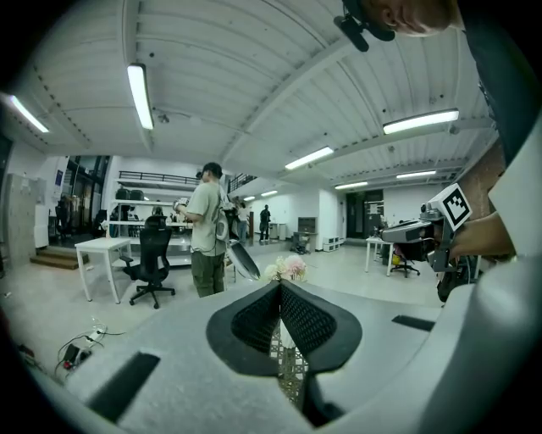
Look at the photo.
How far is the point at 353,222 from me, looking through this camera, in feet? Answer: 19.5
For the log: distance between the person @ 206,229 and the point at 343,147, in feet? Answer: 10.6
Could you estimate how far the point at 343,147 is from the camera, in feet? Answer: 8.5
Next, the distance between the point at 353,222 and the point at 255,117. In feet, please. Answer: 20.6
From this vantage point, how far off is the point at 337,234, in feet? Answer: 18.1
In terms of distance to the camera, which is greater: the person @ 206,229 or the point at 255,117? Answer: point at 255,117
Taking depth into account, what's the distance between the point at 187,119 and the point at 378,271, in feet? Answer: 16.3
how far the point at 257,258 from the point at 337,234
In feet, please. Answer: 12.7
